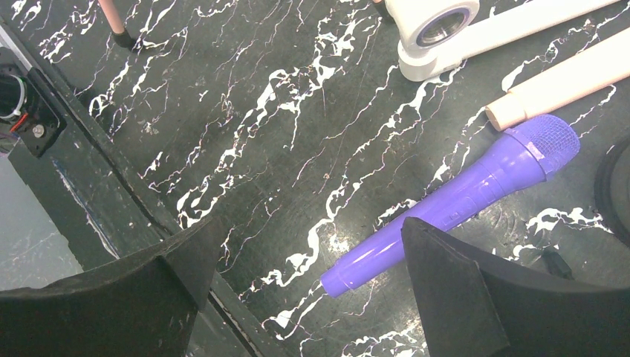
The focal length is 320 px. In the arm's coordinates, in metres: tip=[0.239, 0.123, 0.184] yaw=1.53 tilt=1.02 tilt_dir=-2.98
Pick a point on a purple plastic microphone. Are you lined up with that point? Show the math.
Purple plastic microphone: at (536, 146)
Spot straight below the gripper: (366, 221)
Offset right in the picture: about 0.133 m
Offset up in the picture: about 0.052 m
Picture right, in the arm's axes = (cos(yaw), sin(yaw)) = (cos(1.53), sin(1.53)) = (0.041, 0.999)
Picture up, in the arm's axes = (-sin(yaw), cos(yaw)) = (-0.999, 0.041)
Move = offset right * picture right + offset up * picture up = 0.133 * (0.041, 0.999) + 0.052 * (-0.999, 0.041) = (-0.046, 0.135) m
New position = tip + move = (0.239, 0.123) + (-0.046, 0.135) = (0.193, 0.258) m
Length of the move = sqrt((-0.046)^2 + 0.135^2) = 0.143 m
Lined up (within 0.02 m)? 0.143 >= 0.02, so no
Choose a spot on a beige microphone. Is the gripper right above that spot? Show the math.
Beige microphone: at (598, 67)
Spot straight below the gripper: (366, 221)
Offset right in the picture: about 0.183 m
Offset up in the picture: about 0.114 m
Picture right, in the arm's axes = (cos(yaw), sin(yaw)) = (cos(1.53), sin(1.53)) = (0.041, 0.999)
Picture up, in the arm's axes = (-sin(yaw), cos(yaw)) = (-0.999, 0.041)
Move = offset right * picture right + offset up * picture up = 0.183 * (0.041, 0.999) + 0.114 * (-0.999, 0.041) = (-0.106, 0.187) m
New position = tip + move = (0.239, 0.123) + (-0.106, 0.187) = (0.133, 0.310) m
Length of the move = sqrt((-0.106)^2 + 0.187^2) = 0.215 m
Lined up (within 0.02 m)? 0.215 >= 0.02, so no
